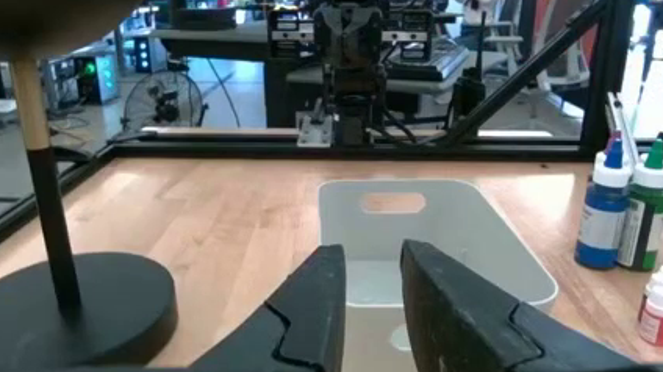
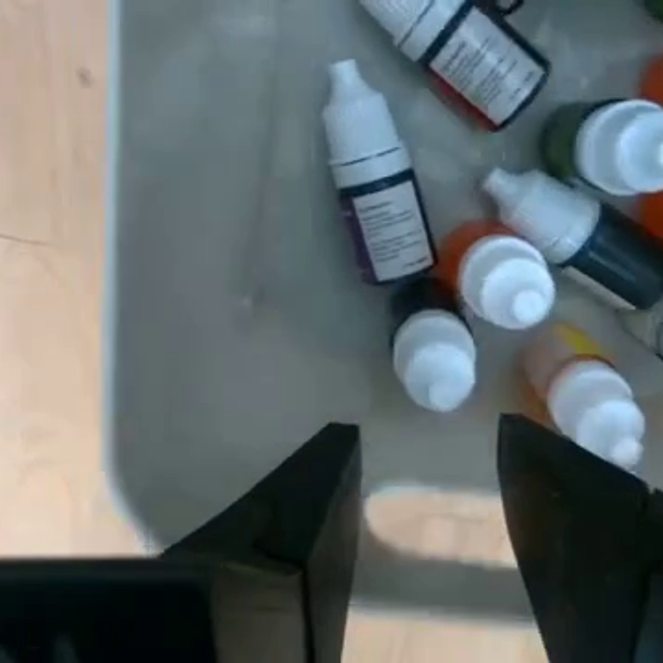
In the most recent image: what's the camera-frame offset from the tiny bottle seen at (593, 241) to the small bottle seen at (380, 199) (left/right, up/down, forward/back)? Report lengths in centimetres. 5 centimetres to the left, 1 centimetre up, 0 centimetres back
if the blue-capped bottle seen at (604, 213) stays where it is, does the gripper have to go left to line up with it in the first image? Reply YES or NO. NO
